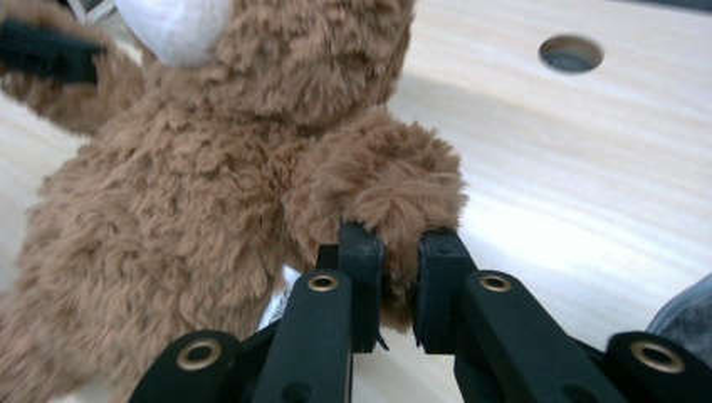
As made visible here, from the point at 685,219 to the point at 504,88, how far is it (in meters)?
0.152

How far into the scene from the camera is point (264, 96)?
0.529ft

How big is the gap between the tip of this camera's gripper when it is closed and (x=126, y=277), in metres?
0.109

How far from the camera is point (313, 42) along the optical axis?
148mm

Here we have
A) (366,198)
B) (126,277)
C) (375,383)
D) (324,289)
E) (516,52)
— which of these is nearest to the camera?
(324,289)

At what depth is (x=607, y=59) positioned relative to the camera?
0.299 meters

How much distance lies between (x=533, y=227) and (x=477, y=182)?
0.048m

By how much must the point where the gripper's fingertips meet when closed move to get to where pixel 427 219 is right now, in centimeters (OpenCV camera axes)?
(0.9, -0.2, -2.2)

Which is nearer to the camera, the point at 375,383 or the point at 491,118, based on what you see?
the point at 375,383

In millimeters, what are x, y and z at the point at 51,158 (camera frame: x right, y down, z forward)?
(-284, -40, 338)

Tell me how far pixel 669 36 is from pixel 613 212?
185 mm

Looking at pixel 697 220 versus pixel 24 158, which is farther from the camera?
pixel 24 158

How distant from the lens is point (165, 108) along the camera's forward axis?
17.1 cm

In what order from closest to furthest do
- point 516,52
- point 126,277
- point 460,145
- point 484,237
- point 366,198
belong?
1. point 366,198
2. point 126,277
3. point 484,237
4. point 460,145
5. point 516,52

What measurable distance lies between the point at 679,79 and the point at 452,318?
1.068ft

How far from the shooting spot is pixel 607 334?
20.0cm

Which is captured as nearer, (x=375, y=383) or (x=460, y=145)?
(x=375, y=383)

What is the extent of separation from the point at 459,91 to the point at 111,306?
278mm

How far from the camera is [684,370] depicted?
0.052m

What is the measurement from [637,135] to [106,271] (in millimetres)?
332

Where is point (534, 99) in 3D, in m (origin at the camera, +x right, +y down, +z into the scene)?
(0.143, -0.081, 0.289)

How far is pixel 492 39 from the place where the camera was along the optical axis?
1.087 feet

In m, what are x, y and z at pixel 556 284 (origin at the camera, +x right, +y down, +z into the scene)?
(0.120, 0.050, 0.217)

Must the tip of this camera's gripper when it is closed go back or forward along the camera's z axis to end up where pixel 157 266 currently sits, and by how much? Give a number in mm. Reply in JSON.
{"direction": "forward", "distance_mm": 31}

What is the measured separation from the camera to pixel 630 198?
0.236m

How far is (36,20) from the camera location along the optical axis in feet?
0.684

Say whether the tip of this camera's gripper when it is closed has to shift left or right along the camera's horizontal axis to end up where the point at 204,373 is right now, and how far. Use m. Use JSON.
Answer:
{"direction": "left", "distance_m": 0.031}
